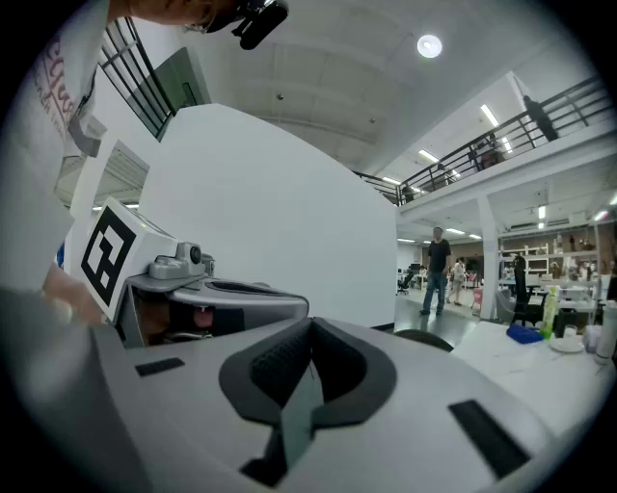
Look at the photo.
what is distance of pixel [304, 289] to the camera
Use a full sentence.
From the viewpoint of this photo, pixel [304, 289] is 167.3 cm away.
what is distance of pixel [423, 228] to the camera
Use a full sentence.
From the viewpoint of this photo, pixel [423, 228] is 517.1 cm away.
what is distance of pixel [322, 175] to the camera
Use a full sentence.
From the viewpoint of this photo, pixel [322, 175] is 186.2 cm away.
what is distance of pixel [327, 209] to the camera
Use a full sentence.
From the viewpoint of this photo, pixel [327, 209] is 183.1 cm away.
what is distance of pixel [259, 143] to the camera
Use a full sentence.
From the viewpoint of this photo, pixel [259, 143] is 164.5 cm away.
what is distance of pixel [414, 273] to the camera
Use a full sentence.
From the viewpoint of this photo, pixel [414, 273] is 566.8 cm away.
